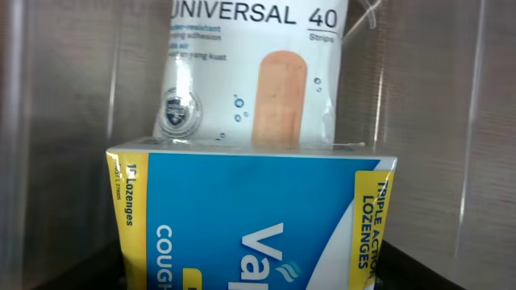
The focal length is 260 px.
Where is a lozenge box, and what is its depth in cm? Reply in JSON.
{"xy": [244, 218], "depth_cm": 6.9}
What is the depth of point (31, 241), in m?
0.166
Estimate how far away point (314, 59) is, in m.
0.106
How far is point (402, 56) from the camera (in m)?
0.152
